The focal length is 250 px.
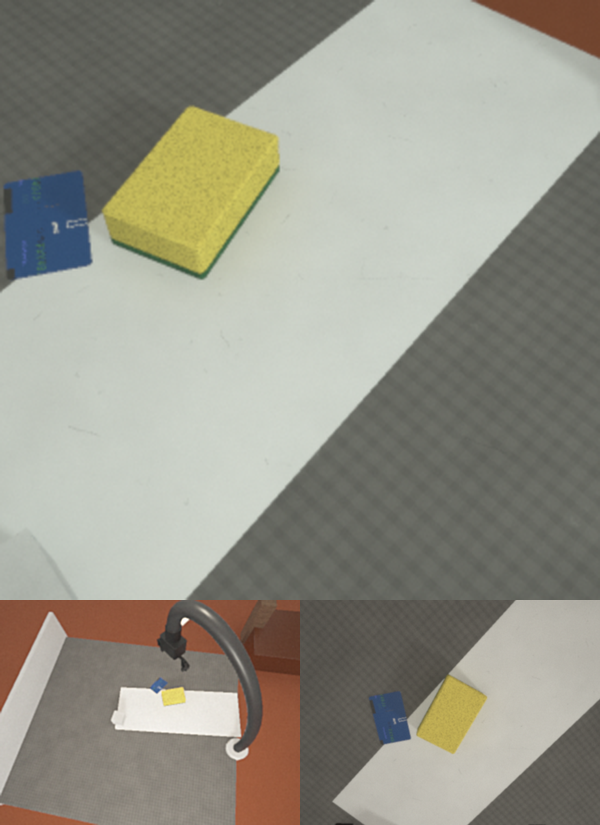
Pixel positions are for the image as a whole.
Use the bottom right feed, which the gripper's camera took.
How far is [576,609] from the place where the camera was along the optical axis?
0.406 m

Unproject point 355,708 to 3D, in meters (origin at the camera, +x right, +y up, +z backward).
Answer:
(-0.159, 0.007, -0.417)

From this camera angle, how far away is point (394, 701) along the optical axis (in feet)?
1.370

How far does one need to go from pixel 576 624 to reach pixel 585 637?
2.7 centimetres

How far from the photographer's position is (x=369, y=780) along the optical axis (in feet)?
1.465

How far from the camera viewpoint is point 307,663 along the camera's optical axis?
39.6 centimetres

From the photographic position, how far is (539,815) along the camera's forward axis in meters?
0.485

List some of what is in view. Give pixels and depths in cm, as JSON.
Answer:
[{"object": "card", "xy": [390, 718], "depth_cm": 42.3}, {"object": "sponge", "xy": [451, 714], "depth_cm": 39.6}]

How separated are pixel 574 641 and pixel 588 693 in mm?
91

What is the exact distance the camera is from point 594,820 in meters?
0.495

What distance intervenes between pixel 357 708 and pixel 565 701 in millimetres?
354

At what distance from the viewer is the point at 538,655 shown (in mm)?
418

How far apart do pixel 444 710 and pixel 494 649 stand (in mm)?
128

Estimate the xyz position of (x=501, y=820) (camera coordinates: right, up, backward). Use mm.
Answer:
(98, -207, -482)

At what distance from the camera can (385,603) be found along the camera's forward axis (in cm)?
38.5
